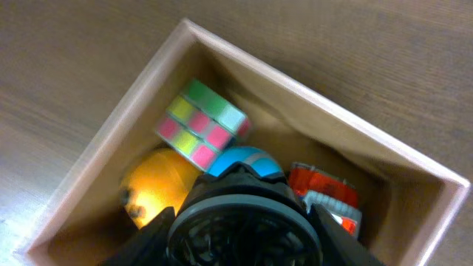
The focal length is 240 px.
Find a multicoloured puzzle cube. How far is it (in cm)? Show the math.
Pixel: (204, 124)
Edges: (173, 101), (228, 146)
Apparent size = sqrt((228 - 173)**2 + (146 - 101)**2) = 71 px
True size ~ 6.0 cm
Distance = focal length * true size / apparent size = 240 * 6.0 / 71 = 20.3 cm
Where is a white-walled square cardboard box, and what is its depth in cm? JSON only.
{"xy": [412, 198], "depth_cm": 15.1}
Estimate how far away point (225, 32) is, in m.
0.28
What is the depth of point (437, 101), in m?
0.23
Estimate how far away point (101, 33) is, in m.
0.31
